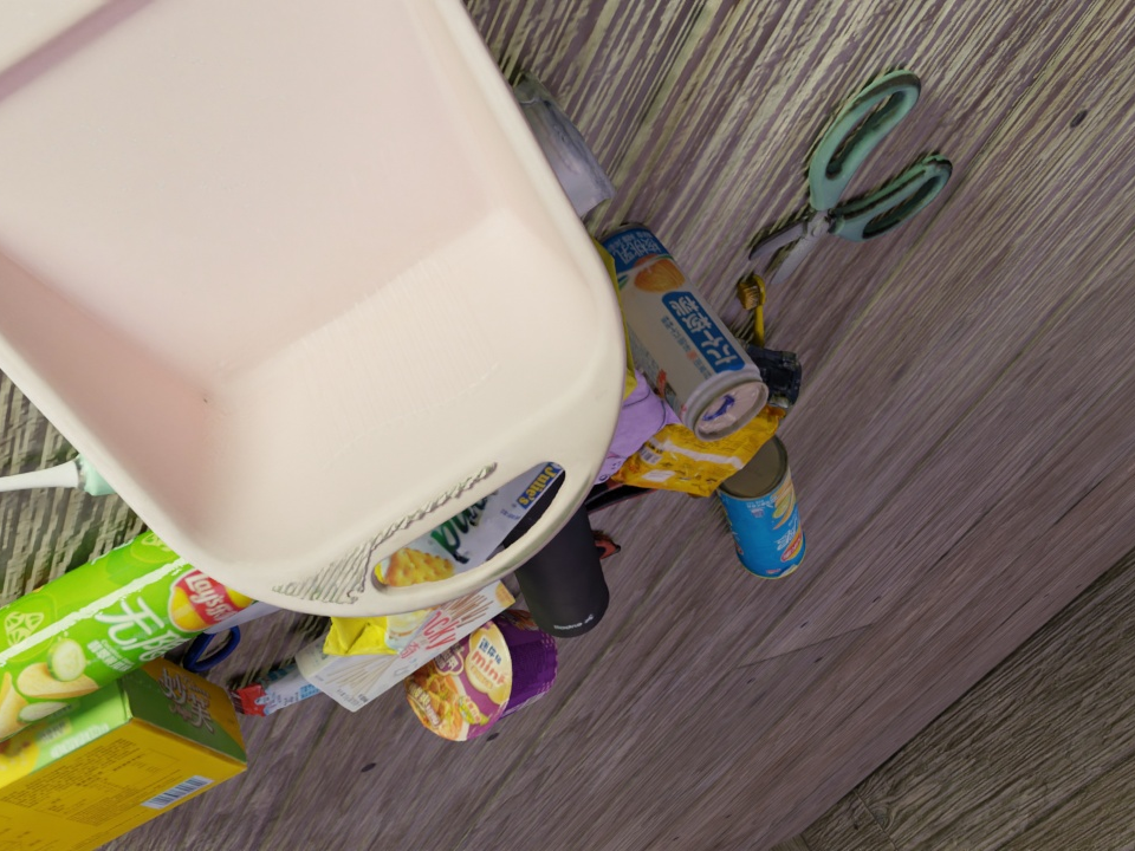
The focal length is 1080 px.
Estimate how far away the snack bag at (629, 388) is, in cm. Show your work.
Opposite edges: (608, 254), (386, 583)
Physical size across the line of sight ≈ 21.9 cm
Size in the image = √((608 - 386)² + (583 - 254)²) = 397 px
Depth = focal length · physical size / size in the image = 1080 · 21.9 / 397 = 59.6 cm
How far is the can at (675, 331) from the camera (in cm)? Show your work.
Opposite edges: (603, 242), (746, 424)
Physical size across the line of sight ≈ 13.6 cm
Size in the image = √((746 - 603)² + (424 - 242)²) = 231 px
Depth = focal length · physical size / size in the image = 1080 · 13.6 / 231 = 63.6 cm
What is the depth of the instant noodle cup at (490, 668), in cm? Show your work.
Opposite edges: (421, 723), (552, 636)
Physical size across the line of sight ≈ 13.5 cm
Size in the image = √((552 - 421)² + (723 - 636)²) = 157 px
Depth = focal length · physical size / size in the image = 1080 · 13.5 / 157 = 92.9 cm
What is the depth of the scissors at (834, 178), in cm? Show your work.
Opposite edges: (769, 283), (940, 154)
Physical size across the line of sight ≈ 14.7 cm
Size in the image = √((940 - 769)² + (283 - 154)²) = 214 px
Depth = focal length · physical size / size in the image = 1080 · 14.7 / 214 = 74.2 cm
